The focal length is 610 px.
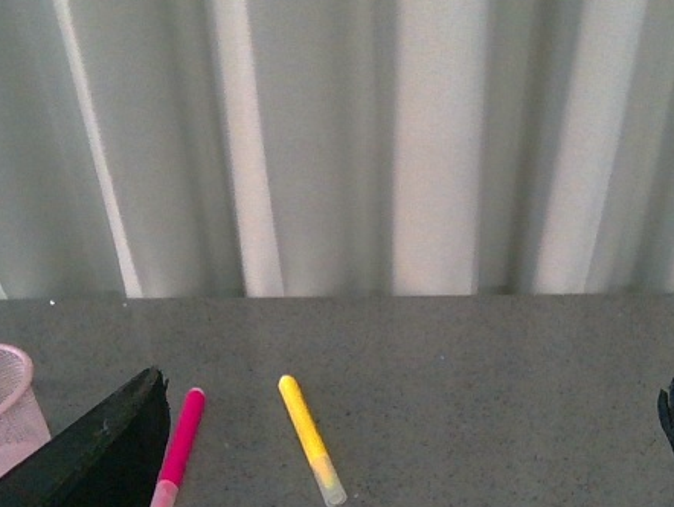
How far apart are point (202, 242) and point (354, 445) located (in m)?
0.313

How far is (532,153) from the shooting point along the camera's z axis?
617mm

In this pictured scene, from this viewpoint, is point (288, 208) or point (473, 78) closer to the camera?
point (473, 78)

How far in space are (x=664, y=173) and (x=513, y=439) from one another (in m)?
0.349

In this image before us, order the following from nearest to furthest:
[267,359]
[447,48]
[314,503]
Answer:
[314,503] → [447,48] → [267,359]

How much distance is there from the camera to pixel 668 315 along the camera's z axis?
0.603 m

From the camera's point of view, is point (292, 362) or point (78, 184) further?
point (78, 184)

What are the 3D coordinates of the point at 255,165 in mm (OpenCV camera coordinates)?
(-78, -84, 588)

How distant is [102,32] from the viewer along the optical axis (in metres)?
0.528

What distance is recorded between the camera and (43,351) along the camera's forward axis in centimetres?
59.3

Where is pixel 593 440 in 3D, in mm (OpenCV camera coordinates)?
(199, 145, 462)

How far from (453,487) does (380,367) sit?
0.145 meters

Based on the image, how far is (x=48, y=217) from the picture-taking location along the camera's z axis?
670 mm

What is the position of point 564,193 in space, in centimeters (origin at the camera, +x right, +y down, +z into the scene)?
(23.0, -6.1, 60.4)

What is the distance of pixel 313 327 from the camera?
60.9cm

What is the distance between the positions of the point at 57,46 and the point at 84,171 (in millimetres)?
134

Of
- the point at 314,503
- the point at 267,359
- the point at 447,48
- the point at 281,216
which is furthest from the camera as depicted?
the point at 281,216

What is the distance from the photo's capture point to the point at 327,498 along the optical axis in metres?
0.422

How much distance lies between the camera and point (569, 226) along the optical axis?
62.1 centimetres

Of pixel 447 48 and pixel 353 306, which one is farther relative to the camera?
pixel 353 306

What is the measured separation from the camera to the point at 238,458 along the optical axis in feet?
1.516

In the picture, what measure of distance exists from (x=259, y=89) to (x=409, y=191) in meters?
0.179

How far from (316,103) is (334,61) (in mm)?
42
